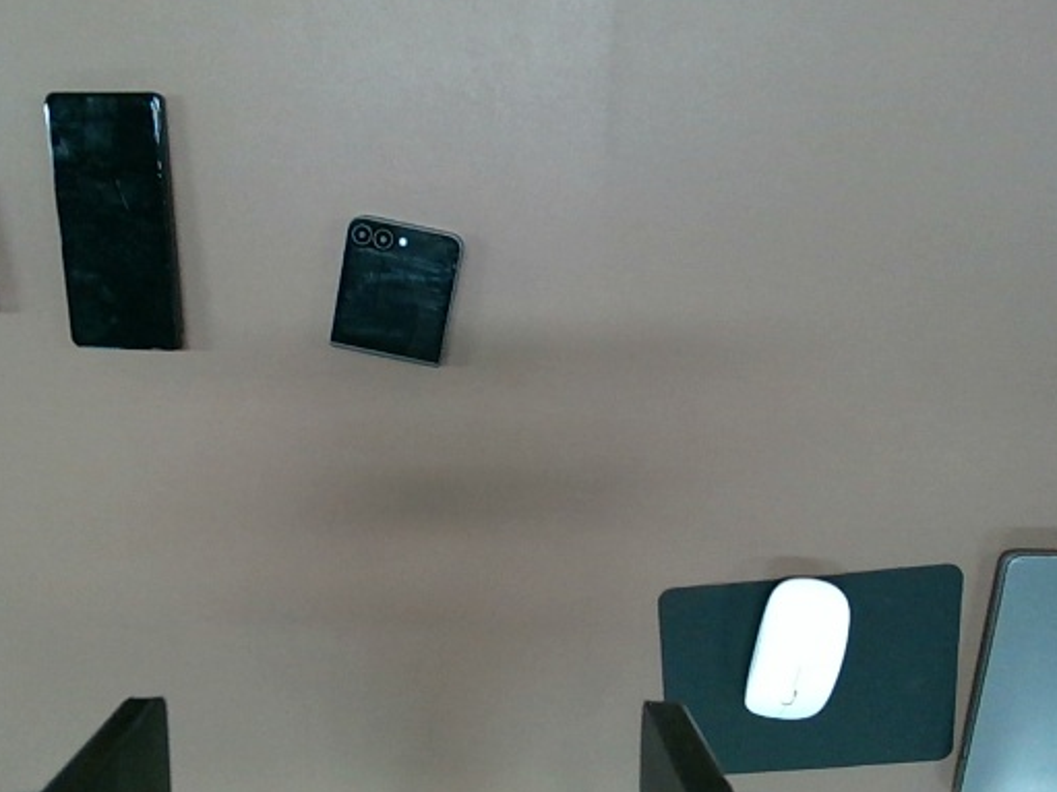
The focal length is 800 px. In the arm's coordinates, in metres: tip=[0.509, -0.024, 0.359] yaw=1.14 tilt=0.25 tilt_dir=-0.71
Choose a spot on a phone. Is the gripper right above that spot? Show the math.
Phone: at (108, 137)
Going straight down, the gripper lands at: (480, 324)
Gap right in the image ≈ -0.227 m
Gap up in the image ≈ 0.120 m
Image right, in the arm's axes = (cos(yaw), sin(yaw)) = (cos(1.14), sin(1.14)) = (0.418, 0.909)
Image up, in the arm's axes = (-sin(yaw), cos(yaw)) = (-0.909, 0.418)
Move = gap right * image right + gap up * image up = -0.227 * (0.418, 0.909) + 0.120 * (-0.909, 0.418) = (-0.204, -0.156) m
Goal = tip + move = (0.509, -0.024) + (-0.204, -0.156) = (0.305, -0.180) m
Length of the move = sqrt((-0.204)^2 + (-0.156)^2) = 0.257 m
Lined up (within 0.02 m)? 0.257 >= 0.02, so no
